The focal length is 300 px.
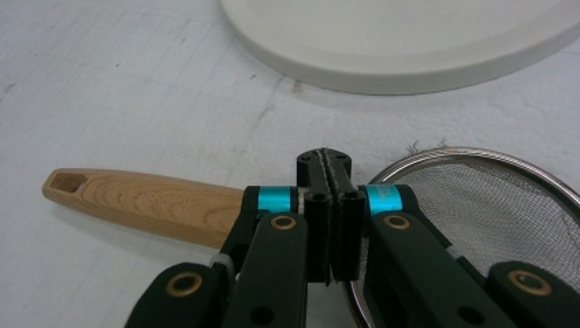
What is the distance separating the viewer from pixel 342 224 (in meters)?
0.076

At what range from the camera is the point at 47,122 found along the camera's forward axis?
0.571 feet

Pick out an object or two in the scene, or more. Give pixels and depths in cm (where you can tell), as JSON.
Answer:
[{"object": "wooden handle", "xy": [144, 201], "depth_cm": 11.9}, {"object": "small wire-mesh strainer", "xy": [478, 198]}]

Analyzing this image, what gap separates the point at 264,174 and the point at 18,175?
0.463 feet

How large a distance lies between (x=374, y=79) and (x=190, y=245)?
101 mm

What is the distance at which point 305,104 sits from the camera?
13.7cm

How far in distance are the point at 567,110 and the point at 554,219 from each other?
0.147 feet

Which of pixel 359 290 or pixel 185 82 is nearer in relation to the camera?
pixel 359 290

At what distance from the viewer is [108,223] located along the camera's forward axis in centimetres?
13.4

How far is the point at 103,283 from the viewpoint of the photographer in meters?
0.122

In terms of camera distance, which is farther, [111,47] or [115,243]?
[111,47]

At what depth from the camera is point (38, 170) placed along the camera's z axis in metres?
0.159

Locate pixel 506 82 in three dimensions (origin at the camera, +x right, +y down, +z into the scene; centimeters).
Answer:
(8.8, -3.3, 11.9)

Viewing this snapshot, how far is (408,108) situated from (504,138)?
36 mm

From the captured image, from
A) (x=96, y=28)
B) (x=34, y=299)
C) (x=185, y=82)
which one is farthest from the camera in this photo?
(x=96, y=28)

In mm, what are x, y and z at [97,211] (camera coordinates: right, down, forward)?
(-83, 20, 128)

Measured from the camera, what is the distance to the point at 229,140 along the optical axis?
0.139 m

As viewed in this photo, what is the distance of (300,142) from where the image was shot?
129 mm
